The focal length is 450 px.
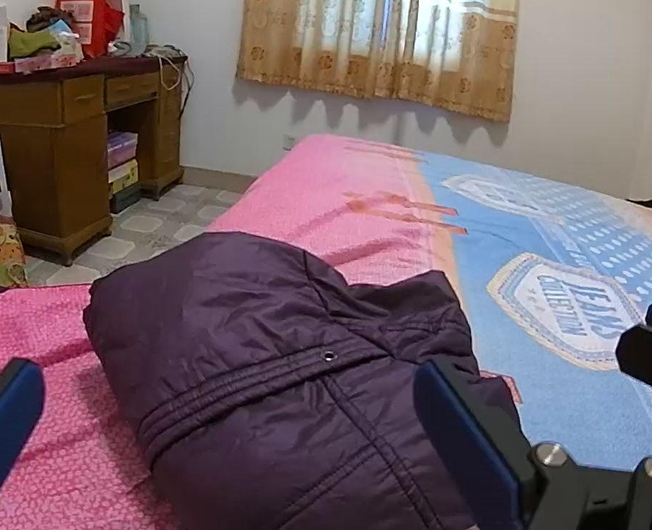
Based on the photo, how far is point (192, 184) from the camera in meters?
2.492

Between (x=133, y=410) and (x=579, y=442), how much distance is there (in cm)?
38.7

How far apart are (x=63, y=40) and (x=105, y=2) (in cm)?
48.5

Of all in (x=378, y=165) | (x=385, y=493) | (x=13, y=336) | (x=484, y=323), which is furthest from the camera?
(x=378, y=165)

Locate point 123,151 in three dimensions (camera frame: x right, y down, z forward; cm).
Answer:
(-92.1, -52.4, 185.0)

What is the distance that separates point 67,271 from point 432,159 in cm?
138.5

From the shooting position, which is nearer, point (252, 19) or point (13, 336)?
point (13, 336)

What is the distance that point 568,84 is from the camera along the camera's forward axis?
78.29 inches

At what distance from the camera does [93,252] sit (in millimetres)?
1653

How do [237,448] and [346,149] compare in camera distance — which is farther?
[346,149]

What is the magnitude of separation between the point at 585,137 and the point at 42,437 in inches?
101.68

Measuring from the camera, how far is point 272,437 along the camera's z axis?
19.0 cm

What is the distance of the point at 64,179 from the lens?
139.6 centimetres

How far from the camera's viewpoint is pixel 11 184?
1383mm

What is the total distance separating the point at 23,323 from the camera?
0.338 meters

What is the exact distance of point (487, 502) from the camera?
0.076 meters

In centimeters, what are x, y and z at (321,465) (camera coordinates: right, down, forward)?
(0.1, 8.6, 17.9)

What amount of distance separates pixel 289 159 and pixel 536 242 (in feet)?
2.014

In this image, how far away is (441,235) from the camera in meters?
0.762

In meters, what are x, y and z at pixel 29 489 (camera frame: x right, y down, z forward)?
(-0.172, 0.144, 0.203)

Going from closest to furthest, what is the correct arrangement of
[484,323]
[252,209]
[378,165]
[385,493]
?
1. [385,493]
2. [484,323]
3. [252,209]
4. [378,165]

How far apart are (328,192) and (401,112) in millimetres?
1530

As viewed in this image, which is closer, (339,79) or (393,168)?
(393,168)
